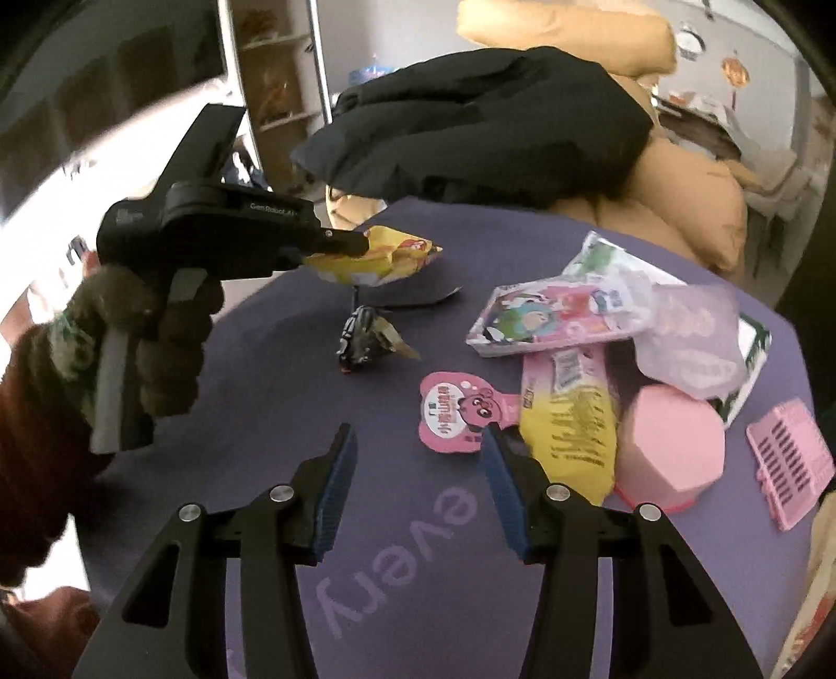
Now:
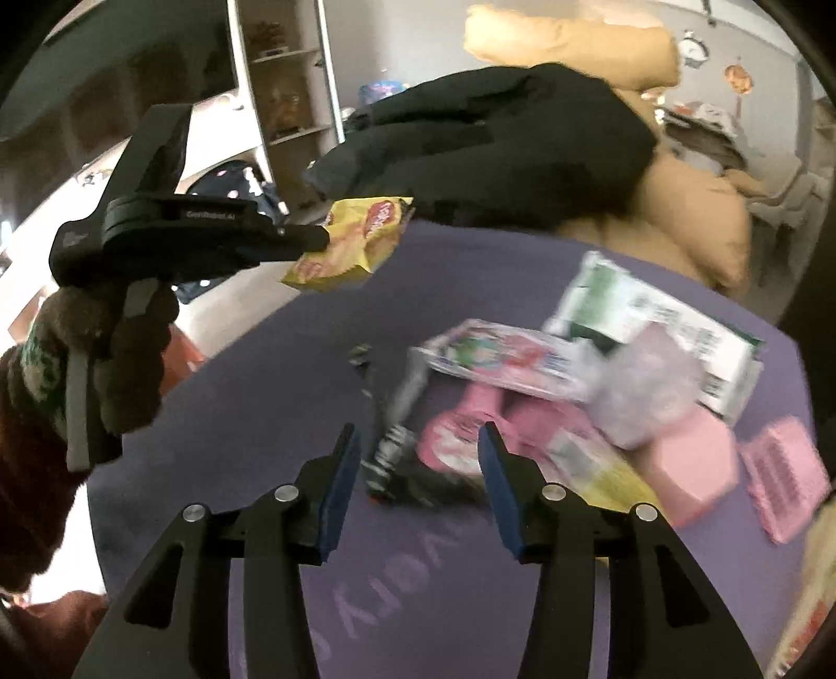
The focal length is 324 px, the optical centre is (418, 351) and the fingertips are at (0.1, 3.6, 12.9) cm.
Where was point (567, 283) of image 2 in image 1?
[563, 260]
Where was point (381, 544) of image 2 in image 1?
[370, 534]
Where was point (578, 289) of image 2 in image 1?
[576, 265]
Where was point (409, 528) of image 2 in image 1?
[401, 517]
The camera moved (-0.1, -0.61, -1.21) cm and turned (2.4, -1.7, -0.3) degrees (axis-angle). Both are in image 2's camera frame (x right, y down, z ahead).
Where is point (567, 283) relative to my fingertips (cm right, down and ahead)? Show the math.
Same point in image 1: (563, 260)
Lens distortion: too large to triangulate
Depth by eye ≈ 27.9 cm
Right of the camera ≈ 14.1 cm
Down from the camera ≈ -6.5 cm
Offset = (right, down, depth) - fingertips = (14.1, -6.5, 27.9) - (0.1, 3.6, 12.9) = (14.0, -10.1, 15.0) cm
If I closed now, would that point be between the fingertips? no
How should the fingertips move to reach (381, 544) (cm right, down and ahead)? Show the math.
Same point in image 1: (370, 534)
Lens distortion: too large to triangulate
Depth by eye ≈ 14.2 cm
Right of the camera ≈ -1.9 cm
Down from the camera ≈ 9.7 cm
Offset = (right, down, depth) - fingertips = (-1.9, 9.7, 14.2) - (0.1, 3.6, 12.9) = (-2.0, 6.1, 1.3) cm
If I closed now, would that point be between the fingertips? no
